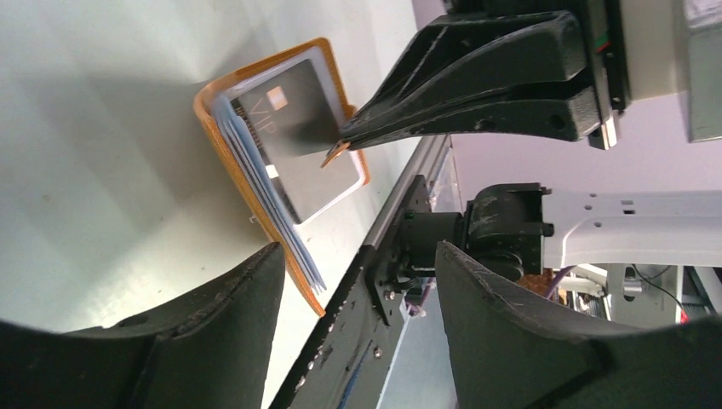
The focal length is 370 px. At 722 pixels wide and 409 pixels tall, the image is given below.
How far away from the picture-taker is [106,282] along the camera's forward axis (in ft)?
0.46

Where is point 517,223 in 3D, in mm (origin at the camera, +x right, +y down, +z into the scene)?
(140, 16, 332)

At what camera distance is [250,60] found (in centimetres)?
21.6

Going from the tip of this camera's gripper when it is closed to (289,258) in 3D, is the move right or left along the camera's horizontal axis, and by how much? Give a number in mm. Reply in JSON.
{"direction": "left", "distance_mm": 30}

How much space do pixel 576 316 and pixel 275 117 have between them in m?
0.17

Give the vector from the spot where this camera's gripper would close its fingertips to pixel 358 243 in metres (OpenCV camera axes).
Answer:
(-0.002, 0.016, 0.183)

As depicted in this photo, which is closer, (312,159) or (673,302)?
(312,159)

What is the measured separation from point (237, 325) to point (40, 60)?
0.384 feet

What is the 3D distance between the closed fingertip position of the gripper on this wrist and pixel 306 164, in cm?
8.6

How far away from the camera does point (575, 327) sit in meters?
0.06

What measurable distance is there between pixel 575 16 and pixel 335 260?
22.3 centimetres

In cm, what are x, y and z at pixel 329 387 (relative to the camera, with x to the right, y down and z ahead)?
(-2.5, 13.8, 27.6)

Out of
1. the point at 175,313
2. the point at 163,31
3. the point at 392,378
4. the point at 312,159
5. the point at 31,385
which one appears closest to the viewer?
the point at 31,385

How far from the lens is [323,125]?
218 millimetres

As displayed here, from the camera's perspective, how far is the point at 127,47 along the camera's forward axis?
0.494ft

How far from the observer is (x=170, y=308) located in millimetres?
82

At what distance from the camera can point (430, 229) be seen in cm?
38.5

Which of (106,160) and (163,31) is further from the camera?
(163,31)

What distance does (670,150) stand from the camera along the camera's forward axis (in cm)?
55.2

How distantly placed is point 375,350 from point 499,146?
1.494ft

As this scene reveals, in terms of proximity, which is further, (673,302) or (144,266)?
(673,302)

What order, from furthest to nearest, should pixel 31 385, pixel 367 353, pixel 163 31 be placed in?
pixel 367 353 > pixel 163 31 > pixel 31 385

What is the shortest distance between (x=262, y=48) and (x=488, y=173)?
1.794 ft

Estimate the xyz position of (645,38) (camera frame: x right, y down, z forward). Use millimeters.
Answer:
(99, -58, 126)

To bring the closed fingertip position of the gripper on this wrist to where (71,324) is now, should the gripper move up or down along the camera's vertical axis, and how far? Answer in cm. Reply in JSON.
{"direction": "down", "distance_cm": 2.5}

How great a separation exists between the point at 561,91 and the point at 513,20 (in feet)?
0.11

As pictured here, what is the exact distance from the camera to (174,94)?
0.557 ft
